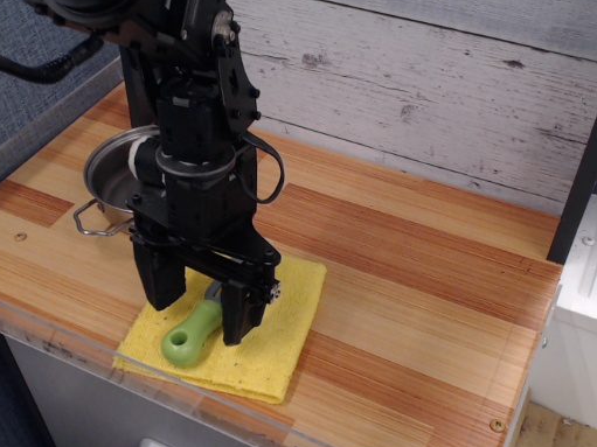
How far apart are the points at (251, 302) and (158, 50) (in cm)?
14.4
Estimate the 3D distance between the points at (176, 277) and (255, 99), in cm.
12.6
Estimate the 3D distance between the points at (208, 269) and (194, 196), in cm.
5.0
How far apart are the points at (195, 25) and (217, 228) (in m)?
0.117
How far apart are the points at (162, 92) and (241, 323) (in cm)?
13.0
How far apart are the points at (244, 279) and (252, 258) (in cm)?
1.4
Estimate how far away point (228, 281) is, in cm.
37.7
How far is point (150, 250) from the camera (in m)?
0.401
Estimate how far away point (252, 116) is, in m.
0.367
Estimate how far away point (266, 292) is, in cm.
37.6
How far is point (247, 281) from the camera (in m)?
0.372
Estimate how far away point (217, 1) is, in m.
0.306
